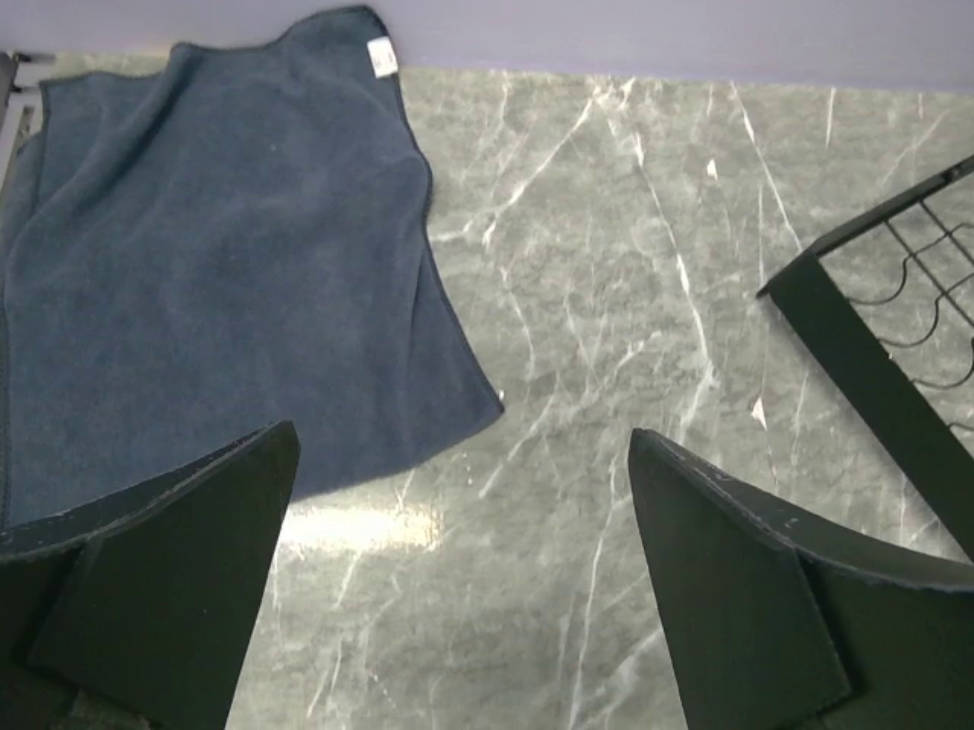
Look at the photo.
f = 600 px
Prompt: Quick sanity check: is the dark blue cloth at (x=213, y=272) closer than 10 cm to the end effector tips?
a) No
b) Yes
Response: a)

